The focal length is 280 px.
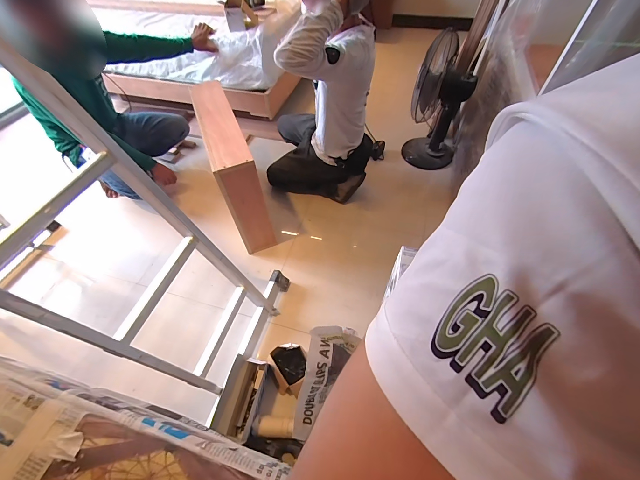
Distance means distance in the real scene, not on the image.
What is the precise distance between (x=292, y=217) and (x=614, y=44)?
4.181ft

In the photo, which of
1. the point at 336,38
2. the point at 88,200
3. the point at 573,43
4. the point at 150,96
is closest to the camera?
the point at 573,43

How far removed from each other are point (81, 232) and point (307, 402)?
62.89 inches

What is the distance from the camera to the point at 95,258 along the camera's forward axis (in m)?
1.407

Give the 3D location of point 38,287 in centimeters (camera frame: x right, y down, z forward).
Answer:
(-129.9, 21.8, 129.0)

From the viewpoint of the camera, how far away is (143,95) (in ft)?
6.126

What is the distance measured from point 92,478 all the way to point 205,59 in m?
1.878

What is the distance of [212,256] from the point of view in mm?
858

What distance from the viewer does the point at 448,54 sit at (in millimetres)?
1288

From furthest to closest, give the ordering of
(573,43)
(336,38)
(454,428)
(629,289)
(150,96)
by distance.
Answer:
(150,96), (336,38), (573,43), (454,428), (629,289)

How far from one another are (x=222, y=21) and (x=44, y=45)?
83.5 cm

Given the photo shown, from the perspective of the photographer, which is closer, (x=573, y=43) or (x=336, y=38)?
(x=573, y=43)

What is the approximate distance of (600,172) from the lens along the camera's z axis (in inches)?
3.27

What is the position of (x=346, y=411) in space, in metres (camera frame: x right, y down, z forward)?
(0.015, 0.097, 0.159)

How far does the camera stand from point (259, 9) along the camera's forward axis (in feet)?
5.093

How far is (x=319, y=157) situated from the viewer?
1295 mm

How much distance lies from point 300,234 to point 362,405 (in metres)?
1.280

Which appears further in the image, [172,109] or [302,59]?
[172,109]

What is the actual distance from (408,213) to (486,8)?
908 mm

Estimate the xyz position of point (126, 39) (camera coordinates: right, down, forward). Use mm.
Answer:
(-943, -977, 1363)

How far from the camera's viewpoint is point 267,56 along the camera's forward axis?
1.413 metres

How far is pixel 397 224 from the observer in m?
1.436

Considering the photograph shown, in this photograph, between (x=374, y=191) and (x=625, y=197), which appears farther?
(x=374, y=191)
